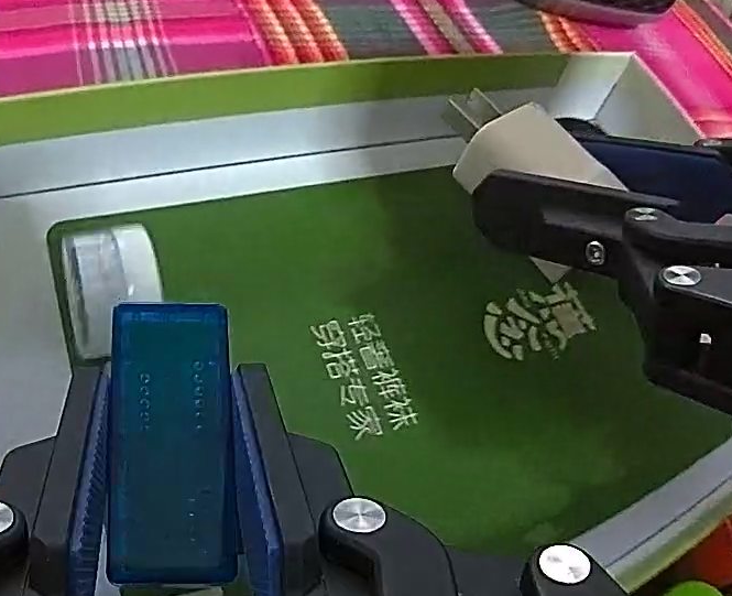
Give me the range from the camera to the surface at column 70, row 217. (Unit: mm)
about 161 millimetres
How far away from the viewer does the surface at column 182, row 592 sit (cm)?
about 12.5 centimetres
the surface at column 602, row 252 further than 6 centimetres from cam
yes
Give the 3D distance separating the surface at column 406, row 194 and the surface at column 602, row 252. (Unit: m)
about 0.079 metres
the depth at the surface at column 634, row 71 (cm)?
about 23.3 centimetres
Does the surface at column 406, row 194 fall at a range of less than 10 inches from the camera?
yes
